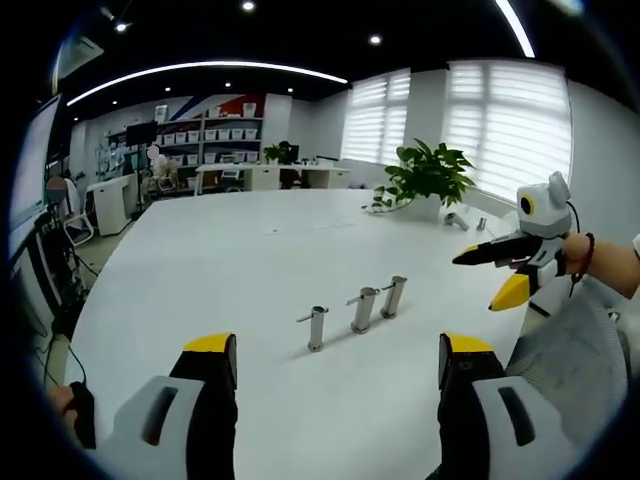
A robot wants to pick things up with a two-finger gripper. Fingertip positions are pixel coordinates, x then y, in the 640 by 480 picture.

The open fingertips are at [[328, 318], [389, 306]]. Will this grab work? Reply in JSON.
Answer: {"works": false, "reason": "blocked"}

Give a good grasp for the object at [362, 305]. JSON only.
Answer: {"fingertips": [[344, 299], [383, 323]]}

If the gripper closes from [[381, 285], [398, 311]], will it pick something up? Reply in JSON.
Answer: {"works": true}

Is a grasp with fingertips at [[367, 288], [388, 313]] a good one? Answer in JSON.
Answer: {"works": false, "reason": "blocked"}

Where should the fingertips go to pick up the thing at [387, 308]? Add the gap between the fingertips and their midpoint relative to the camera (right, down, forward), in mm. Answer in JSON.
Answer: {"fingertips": [[381, 290], [405, 303]], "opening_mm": 44, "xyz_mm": [86, 77, 295]}

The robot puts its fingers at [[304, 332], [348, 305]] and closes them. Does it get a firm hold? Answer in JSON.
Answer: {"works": false, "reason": "finger_hits_object"}

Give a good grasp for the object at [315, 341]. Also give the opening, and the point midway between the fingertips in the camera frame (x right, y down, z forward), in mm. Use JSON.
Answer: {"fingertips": [[298, 316], [335, 343]], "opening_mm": 57, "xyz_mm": [-21, 96, 224]}

